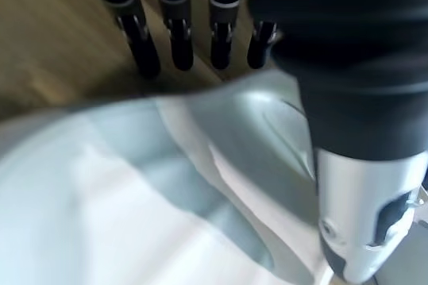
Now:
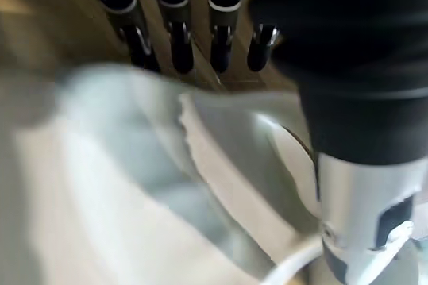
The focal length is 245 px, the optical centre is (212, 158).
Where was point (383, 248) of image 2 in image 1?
on the gripper
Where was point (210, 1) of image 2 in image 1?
on the gripper
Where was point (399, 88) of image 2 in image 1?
on the gripper
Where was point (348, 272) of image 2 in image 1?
on the gripper
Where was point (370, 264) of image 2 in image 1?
on the gripper
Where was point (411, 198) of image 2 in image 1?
on the gripper
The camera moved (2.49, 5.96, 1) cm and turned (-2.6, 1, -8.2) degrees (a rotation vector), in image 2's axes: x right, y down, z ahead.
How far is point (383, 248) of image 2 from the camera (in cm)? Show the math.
In image 1: it moves with the camera, so can't triangulate
Depth by eye ≈ 9.5 cm
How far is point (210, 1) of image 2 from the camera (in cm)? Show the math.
In image 1: it moves with the camera, so can't triangulate
Depth by eye ≈ 12.6 cm
